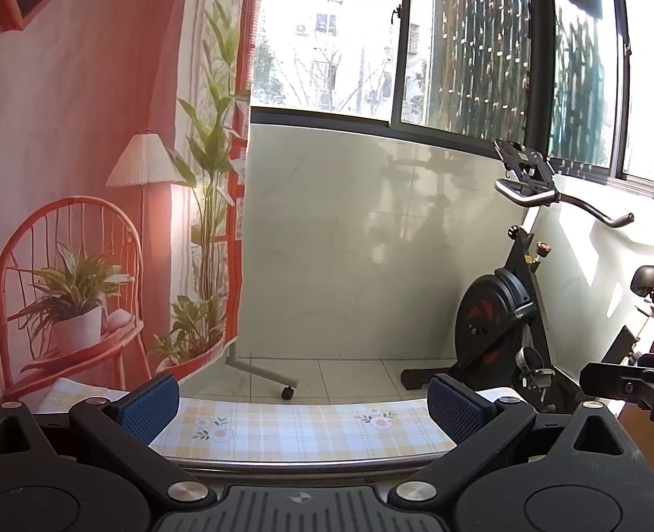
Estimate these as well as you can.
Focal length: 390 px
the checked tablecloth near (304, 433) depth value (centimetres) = 57
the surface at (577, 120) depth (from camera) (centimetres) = 140
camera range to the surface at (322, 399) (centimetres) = 144
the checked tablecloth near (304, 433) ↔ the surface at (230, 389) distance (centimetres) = 91
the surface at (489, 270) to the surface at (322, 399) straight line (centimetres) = 97
